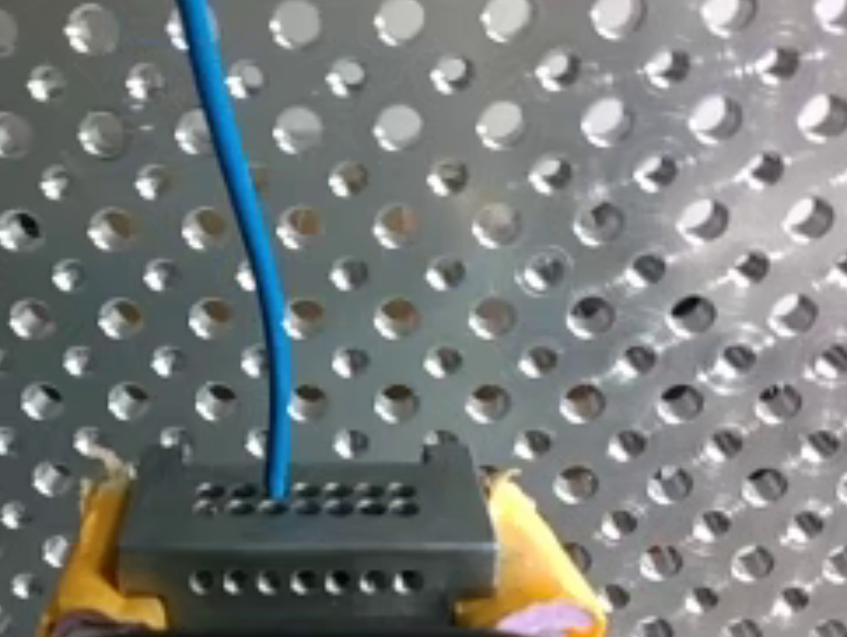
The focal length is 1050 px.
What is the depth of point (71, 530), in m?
0.253
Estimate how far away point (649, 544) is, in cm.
24.2
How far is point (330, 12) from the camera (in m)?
0.202
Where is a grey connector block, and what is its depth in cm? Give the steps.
Position in the image: (358, 554)
Edges: (120, 540), (491, 536)
Apparent size = sqrt((491 - 120)^2 + (540 - 536)^2) = 371 px
Physical size ≈ 4.1 cm
Distance from the camera = focal length * physical size / apparent size = 1050 * 4.1 / 371 = 11.6 cm
